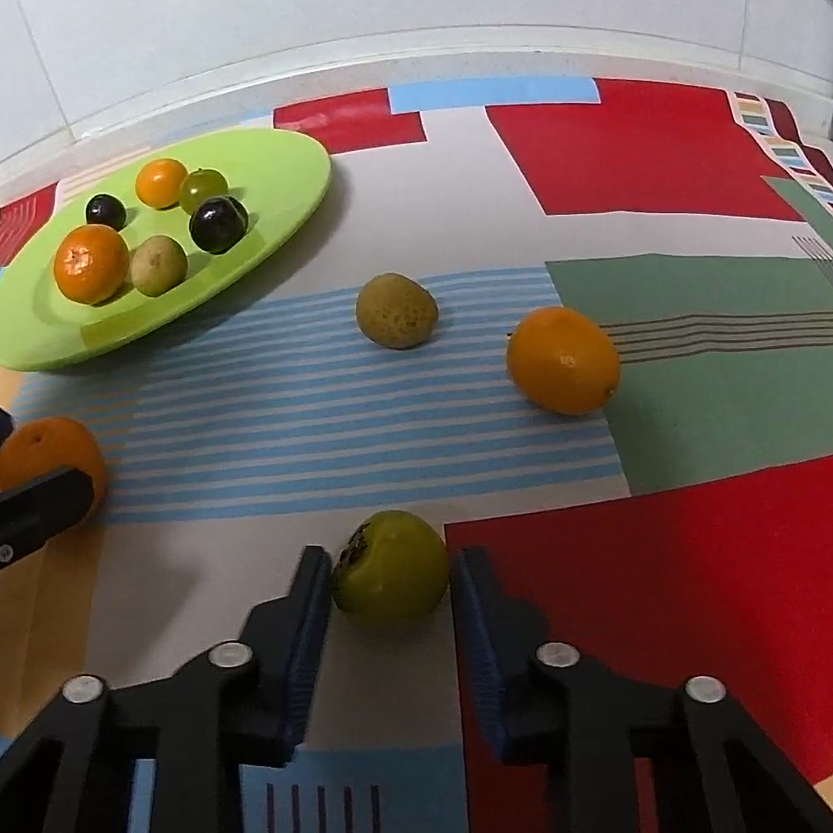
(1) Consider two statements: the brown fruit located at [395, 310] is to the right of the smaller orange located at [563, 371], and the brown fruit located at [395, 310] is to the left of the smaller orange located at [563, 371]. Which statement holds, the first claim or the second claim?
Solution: The second claim
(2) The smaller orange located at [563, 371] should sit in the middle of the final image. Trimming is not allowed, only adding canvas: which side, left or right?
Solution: Right
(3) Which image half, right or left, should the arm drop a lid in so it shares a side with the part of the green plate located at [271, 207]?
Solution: Left
